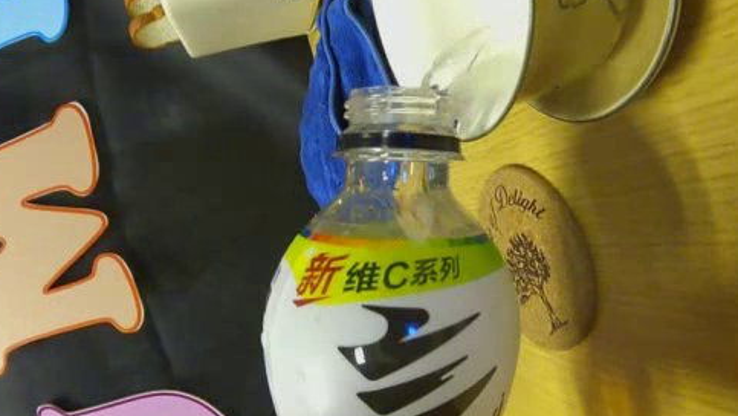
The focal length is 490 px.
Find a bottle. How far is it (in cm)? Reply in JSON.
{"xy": [388, 311], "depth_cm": 8.2}
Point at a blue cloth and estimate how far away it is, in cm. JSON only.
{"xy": [349, 61], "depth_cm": 28.7}
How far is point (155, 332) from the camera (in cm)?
59.1
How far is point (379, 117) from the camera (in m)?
0.095
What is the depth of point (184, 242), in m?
0.601
